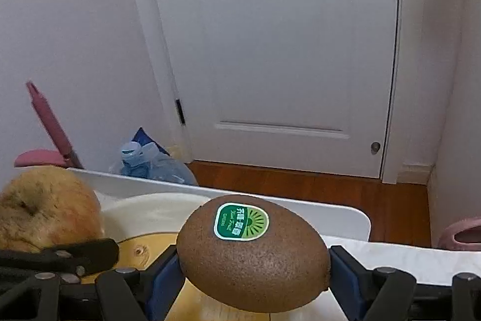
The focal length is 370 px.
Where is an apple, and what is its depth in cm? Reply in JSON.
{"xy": [45, 210], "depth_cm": 16.9}
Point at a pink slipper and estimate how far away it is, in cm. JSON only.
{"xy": [471, 235], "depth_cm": 58.9}
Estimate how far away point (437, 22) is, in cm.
90.4
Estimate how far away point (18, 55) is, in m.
0.702
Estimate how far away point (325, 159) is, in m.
1.362
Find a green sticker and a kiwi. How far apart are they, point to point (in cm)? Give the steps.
Green sticker: pixel (242, 222), depth ~ 12.8 cm
Kiwi: pixel (254, 254), depth ~ 11.9 cm
Gap across the image ~ 1.0 cm
Depth gap = 12.8 - 11.9 = 0.9 cm
Total distance = sqrt(gap across the image**2 + depth gap**2) = sqrt(1.0**2 + 0.9**2) = 1.3 cm
